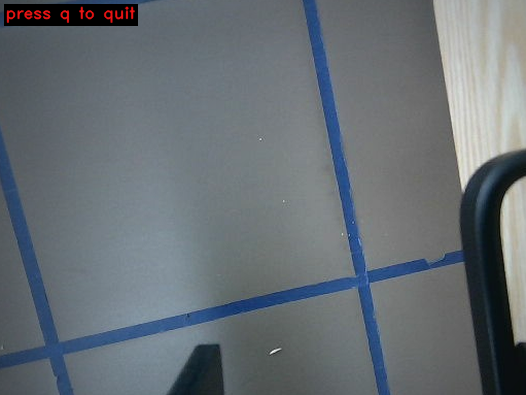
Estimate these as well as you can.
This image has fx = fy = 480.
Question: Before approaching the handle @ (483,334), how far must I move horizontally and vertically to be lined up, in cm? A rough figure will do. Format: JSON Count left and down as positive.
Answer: {"left_cm": -3, "down_cm": -1}

